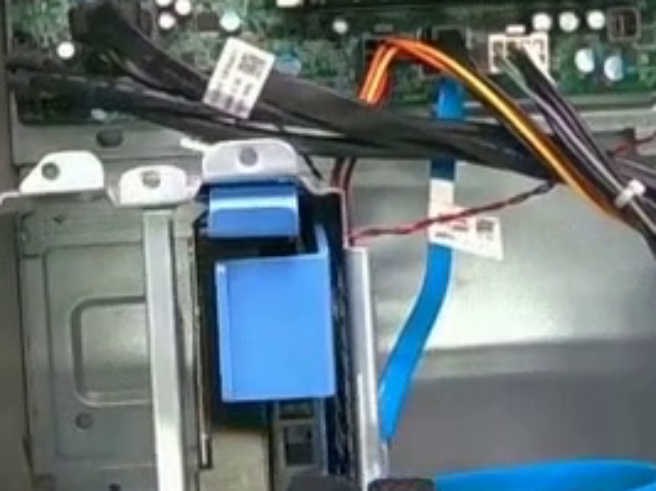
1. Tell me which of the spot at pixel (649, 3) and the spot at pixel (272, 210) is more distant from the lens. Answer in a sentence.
Out of the spot at pixel (649, 3) and the spot at pixel (272, 210), the one further from the camera is the spot at pixel (649, 3).
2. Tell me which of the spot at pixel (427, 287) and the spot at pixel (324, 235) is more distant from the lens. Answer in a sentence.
Out of the spot at pixel (427, 287) and the spot at pixel (324, 235), the one further from the camera is the spot at pixel (427, 287).
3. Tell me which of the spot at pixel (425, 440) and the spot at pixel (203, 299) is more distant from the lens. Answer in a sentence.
Out of the spot at pixel (425, 440) and the spot at pixel (203, 299), the one further from the camera is the spot at pixel (425, 440).
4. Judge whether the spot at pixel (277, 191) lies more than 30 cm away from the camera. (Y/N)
N
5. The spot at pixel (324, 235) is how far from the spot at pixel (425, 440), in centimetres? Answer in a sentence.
Between the spot at pixel (425, 440) and the spot at pixel (324, 235), the distance is 17.3 cm.
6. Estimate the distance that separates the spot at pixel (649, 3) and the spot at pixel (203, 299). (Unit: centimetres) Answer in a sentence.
The actual distance between the spot at pixel (649, 3) and the spot at pixel (203, 299) is close to 21.0 cm.
